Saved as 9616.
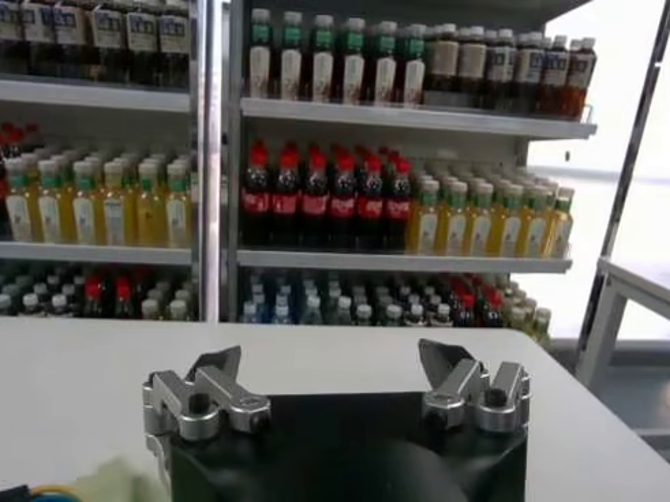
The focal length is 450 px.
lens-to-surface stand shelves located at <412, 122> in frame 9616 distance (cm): 108.6
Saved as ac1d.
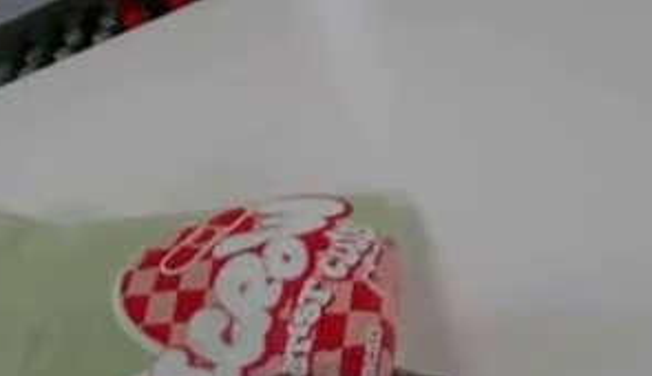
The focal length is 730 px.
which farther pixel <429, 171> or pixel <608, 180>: pixel <429, 171>
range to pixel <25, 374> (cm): 29.5
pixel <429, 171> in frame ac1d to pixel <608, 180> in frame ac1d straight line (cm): 7.4
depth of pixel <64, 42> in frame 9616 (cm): 97.8
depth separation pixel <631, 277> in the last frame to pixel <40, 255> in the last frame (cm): 11.2
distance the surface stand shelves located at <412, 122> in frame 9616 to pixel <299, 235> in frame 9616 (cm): 38.8
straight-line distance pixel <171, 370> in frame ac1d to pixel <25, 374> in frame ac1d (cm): 7.5
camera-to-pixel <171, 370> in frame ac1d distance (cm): 26.3
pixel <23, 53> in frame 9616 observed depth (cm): 98.0
